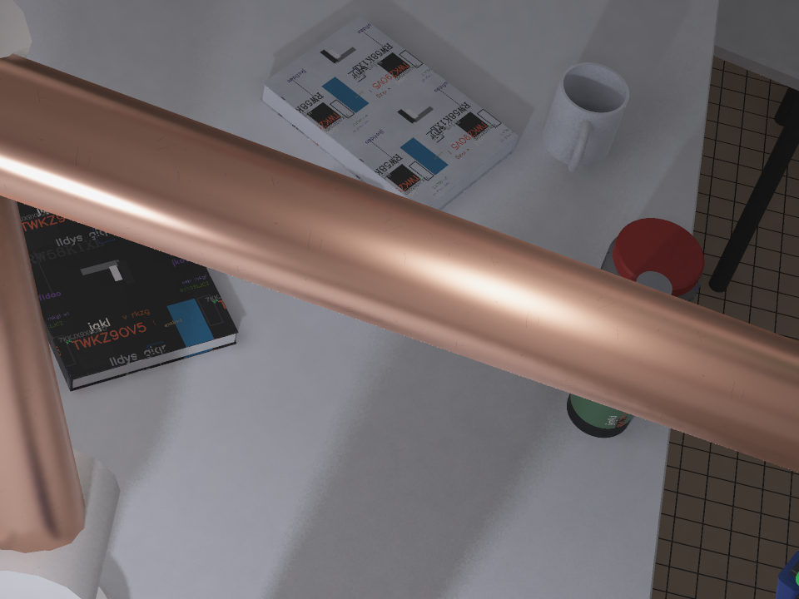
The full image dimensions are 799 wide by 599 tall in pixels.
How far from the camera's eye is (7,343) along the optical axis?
1123 millimetres

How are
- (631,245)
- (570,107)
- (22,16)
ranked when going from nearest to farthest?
(22,16), (631,245), (570,107)

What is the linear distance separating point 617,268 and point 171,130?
0.748 metres

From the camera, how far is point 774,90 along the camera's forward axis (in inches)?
123.92

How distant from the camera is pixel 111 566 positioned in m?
1.536

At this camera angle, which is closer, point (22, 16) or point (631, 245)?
point (22, 16)

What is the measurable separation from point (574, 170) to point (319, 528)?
0.455 m

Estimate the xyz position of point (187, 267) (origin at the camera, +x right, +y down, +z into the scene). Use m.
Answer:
(-0.186, -0.028, 1.703)

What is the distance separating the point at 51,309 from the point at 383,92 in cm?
40.5

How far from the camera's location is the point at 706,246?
9.586 feet

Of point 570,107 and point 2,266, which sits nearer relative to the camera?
point 2,266

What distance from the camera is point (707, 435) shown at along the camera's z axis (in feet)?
3.620

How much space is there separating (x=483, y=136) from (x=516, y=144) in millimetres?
48

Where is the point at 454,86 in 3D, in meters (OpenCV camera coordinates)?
(0.053, -0.206, 1.877)

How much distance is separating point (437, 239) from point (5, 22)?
253mm

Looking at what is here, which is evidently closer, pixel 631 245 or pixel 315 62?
pixel 631 245

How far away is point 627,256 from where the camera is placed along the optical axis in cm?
168.2

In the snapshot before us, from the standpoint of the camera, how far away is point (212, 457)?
1612 millimetres

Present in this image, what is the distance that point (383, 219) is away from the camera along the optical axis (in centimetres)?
103.2

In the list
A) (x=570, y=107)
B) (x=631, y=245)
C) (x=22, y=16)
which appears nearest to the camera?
(x=22, y=16)

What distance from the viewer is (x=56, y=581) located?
4.239ft

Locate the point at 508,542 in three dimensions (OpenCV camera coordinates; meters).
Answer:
(0.091, 0.202, 1.610)

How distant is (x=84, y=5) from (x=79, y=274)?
34.3 centimetres
